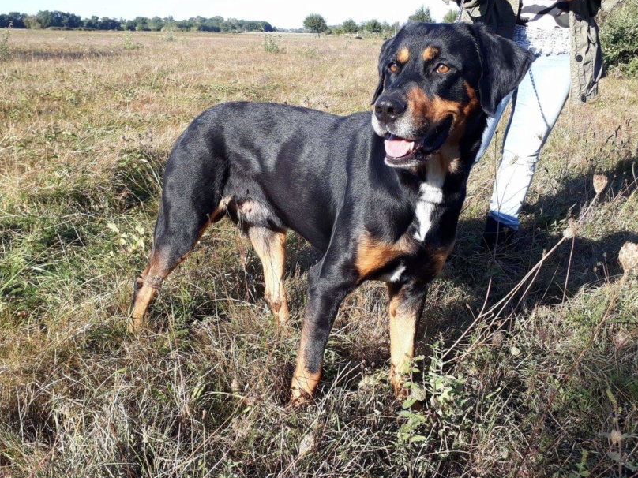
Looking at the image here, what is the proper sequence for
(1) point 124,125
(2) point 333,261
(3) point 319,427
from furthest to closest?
(1) point 124,125, (2) point 333,261, (3) point 319,427

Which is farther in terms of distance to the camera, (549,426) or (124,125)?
(124,125)

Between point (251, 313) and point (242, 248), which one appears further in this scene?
point (242, 248)

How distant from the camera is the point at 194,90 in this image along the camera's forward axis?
10180mm

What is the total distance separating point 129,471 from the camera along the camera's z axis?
1.99 meters

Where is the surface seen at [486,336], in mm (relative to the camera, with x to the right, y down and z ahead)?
(869, 505, 2899)

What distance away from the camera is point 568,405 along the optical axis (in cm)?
262

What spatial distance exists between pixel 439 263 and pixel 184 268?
179 cm

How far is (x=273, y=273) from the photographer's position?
3.62 metres

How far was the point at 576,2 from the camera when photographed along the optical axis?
3651mm

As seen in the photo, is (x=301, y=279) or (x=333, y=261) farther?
(x=301, y=279)

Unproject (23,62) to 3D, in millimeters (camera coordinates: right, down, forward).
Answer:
(-6901, -4118, 12717)

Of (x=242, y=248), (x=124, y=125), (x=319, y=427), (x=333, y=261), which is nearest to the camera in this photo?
(x=319, y=427)

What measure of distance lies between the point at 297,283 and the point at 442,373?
4.27 ft

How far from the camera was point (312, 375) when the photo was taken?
8.45ft

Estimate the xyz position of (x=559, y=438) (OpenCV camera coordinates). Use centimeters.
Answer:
(89, 74, 209)

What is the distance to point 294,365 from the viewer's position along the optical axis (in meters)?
2.89

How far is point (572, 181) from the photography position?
217 inches

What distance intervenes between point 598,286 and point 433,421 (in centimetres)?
196

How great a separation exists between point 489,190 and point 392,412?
3.07 meters

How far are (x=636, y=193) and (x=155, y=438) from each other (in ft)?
15.7

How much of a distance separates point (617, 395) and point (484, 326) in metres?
0.66

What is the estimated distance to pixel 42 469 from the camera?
1877 millimetres
